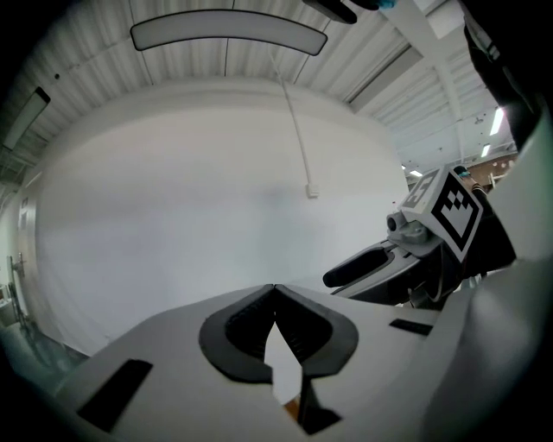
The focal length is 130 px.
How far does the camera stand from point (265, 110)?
0.860m

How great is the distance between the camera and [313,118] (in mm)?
977

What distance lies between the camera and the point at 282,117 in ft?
2.904

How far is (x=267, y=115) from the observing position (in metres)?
0.852

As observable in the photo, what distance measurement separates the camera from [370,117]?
4.394 ft

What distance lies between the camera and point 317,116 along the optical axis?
1.005 metres

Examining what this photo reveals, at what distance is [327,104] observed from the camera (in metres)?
1.106

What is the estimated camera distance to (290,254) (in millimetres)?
682

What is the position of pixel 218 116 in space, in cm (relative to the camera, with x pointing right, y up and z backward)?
(-40.9, 74.5, -74.4)

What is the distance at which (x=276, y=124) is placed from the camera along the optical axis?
2.784ft

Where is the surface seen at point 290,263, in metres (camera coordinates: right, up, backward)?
(0.081, -0.229, -0.673)

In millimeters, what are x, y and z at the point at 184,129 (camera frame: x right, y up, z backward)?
(-612, 614, -667)
